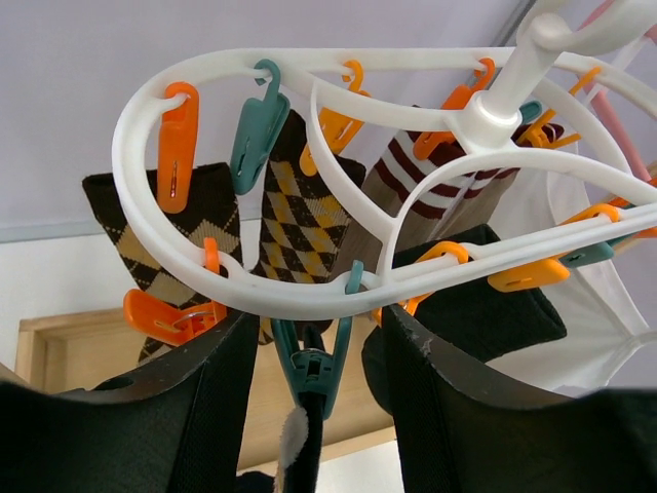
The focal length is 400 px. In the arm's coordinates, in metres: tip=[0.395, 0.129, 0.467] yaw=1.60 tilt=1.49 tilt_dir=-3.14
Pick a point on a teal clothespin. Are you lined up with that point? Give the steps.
Teal clothespin: at (263, 117)
Where the gripper would land, going straight down: (318, 304)
Gap right in the image ≈ -0.029 m
Gap up in the image ≈ 0.092 m
Image right, in the arm's axes = (cos(yaw), sin(yaw)) = (cos(1.60), sin(1.60)) = (-0.029, 1.000)
Image up, in the arm's axes = (-sin(yaw), cos(yaw)) = (-1.000, -0.029)
Move = gap right · image right + gap up · image up = -0.029 · (-0.029, 1.000) + 0.092 · (-1.000, -0.029) = (-0.091, -0.032) m
New position = tip + move = (0.395, 0.129) + (-0.091, -0.032) = (0.304, 0.097) m
Length of the move = √((-0.091)² + (-0.032)²) = 0.096 m
Lined up (within 0.02 m)? 0.096 ≥ 0.02, so no
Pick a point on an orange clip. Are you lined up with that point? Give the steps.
Orange clip: at (179, 130)
Where the gripper would land, going straight down: (318, 304)
Gap right in the image ≈ -0.061 m
Gap up in the image ≈ 0.061 m
Image right, in the arm's axes = (cos(yaw), sin(yaw)) = (cos(1.60), sin(1.60)) = (-0.029, 1.000)
Image up, in the arm's axes = (-sin(yaw), cos(yaw)) = (-1.000, -0.029)
Move = gap right · image right + gap up · image up = -0.061 · (-0.029, 1.000) + 0.061 · (-1.000, -0.029) = (-0.059, -0.063) m
New position = tip + move = (0.395, 0.129) + (-0.059, -0.063) = (0.336, 0.066) m
Length of the move = √((-0.059)² + (-0.063)²) = 0.086 m
Lined up (within 0.02 m)? 0.086 ≥ 0.02, so no
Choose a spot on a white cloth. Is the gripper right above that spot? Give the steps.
White cloth: at (608, 329)
Where the gripper would land, going straight down: (318, 304)
Gap right in the image ≈ 0.265 m
Gap up in the image ≈ 0.061 m (measured in the arm's xy plane; from this camera angle, the point appears below the landing spot)
Image right, in the arm's axes = (cos(yaw), sin(yaw)) = (cos(1.60), sin(1.60)) = (-0.029, 1.000)
Image up, in the arm's axes = (-sin(yaw), cos(yaw)) = (-1.000, -0.029)
Move = gap right · image right + gap up · image up = 0.265 · (-0.029, 1.000) + 0.061 · (-1.000, -0.029) = (-0.069, 0.263) m
New position = tip + move = (0.395, 0.129) + (-0.069, 0.263) = (0.326, 0.392) m
Length of the move = √((-0.069)² + 0.263²) = 0.272 m
Lined up (within 0.02 m)? 0.272 ≥ 0.02, so no
